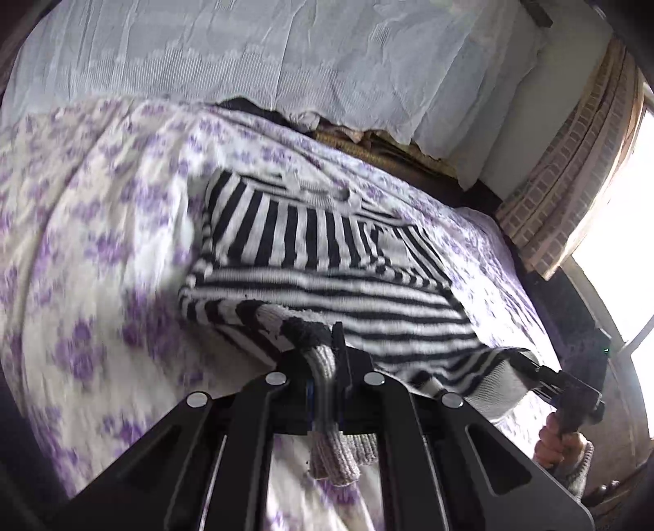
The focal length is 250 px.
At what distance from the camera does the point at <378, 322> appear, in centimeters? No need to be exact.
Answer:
27 cm
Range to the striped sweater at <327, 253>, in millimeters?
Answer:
304 mm
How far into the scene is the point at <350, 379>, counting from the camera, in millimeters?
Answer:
83 mm
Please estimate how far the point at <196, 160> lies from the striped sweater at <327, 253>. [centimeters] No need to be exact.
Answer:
28 cm
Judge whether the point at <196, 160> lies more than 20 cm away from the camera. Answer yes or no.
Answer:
yes
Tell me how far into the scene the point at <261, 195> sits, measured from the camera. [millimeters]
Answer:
344 mm
